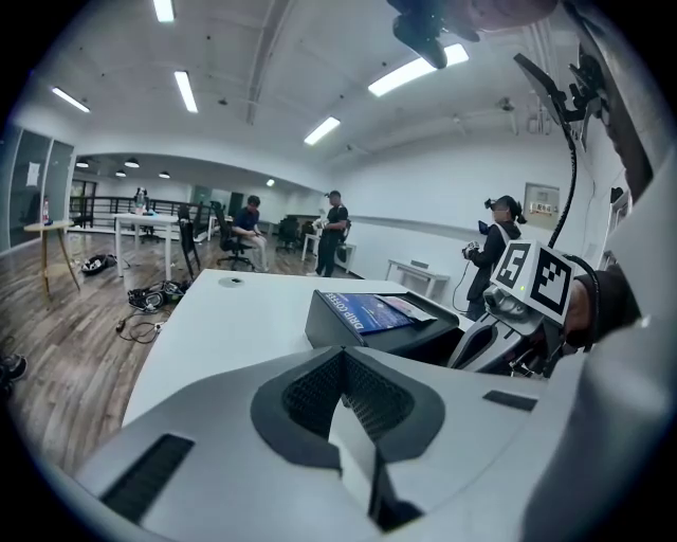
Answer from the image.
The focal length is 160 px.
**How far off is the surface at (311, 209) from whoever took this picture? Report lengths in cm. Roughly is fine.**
Depth: 520 cm.

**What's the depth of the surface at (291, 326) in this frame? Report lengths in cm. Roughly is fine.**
Around 27 cm.

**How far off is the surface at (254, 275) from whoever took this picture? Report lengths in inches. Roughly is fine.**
The surface at (254, 275) sits about 18 in away.

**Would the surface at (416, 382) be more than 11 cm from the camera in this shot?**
Nope.

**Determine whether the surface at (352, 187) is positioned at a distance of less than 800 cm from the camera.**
Yep.

